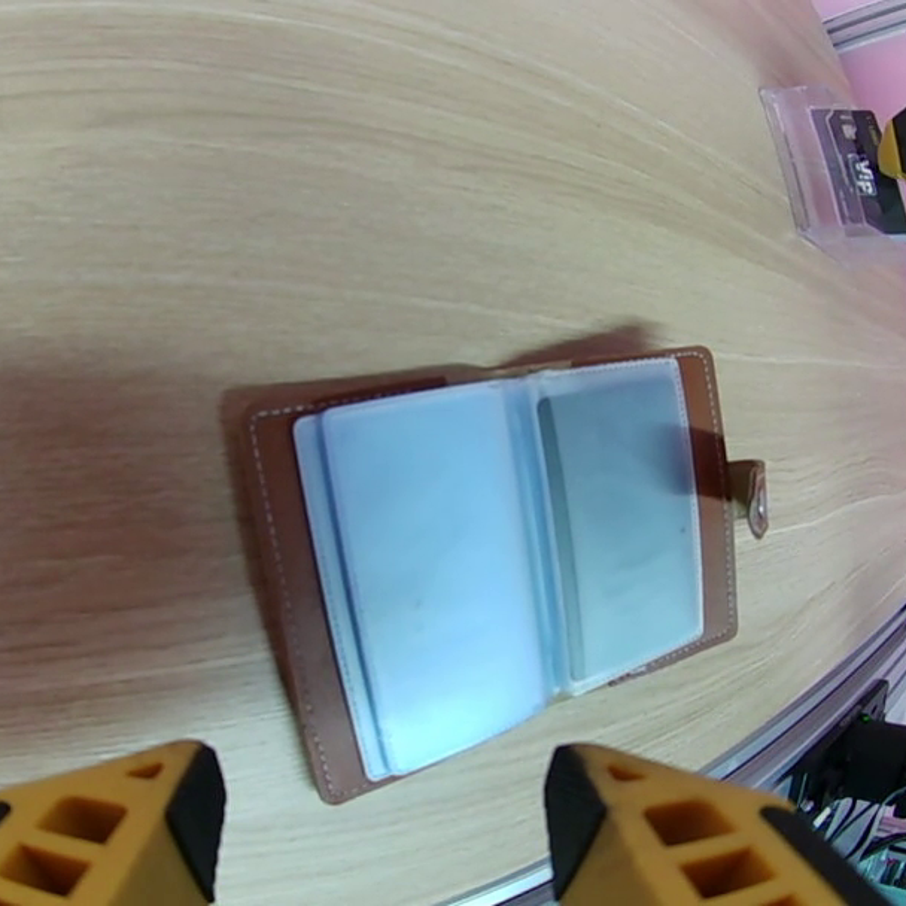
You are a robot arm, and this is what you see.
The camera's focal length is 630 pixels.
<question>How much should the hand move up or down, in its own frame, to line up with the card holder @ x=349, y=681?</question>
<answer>down: 1.2 inches</answer>
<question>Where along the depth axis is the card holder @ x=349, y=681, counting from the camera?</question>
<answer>5.8 inches</answer>
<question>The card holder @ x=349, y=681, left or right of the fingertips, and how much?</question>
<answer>left: 0.3 inches</answer>
